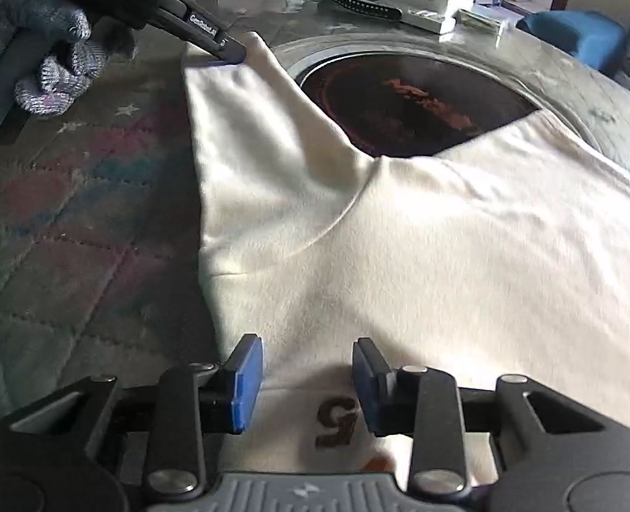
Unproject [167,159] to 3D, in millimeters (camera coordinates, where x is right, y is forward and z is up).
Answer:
(-91, 268, 59)

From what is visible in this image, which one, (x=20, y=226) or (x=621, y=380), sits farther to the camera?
(x=20, y=226)

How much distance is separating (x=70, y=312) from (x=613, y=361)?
259 mm

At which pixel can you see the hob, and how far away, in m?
(410, 109), 0.345 m

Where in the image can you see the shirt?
(490,256)

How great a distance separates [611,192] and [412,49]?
255mm

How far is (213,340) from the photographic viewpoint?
18.5 centimetres

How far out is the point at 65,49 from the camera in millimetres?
218

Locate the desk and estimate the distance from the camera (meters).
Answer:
(74, 207), 0.232 meters

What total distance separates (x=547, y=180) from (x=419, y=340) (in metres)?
0.182

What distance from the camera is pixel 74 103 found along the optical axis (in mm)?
313

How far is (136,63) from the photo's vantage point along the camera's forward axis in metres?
0.366

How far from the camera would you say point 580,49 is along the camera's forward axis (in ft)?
3.736

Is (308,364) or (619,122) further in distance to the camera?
(619,122)

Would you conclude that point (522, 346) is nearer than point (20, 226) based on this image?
Yes

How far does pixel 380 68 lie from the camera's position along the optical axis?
397mm

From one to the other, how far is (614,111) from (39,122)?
0.556 m

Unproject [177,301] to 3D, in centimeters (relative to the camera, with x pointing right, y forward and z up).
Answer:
(-6.2, 19.7, -2.0)

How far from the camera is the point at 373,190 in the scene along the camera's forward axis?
0.236m

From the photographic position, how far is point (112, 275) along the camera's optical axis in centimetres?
20.3
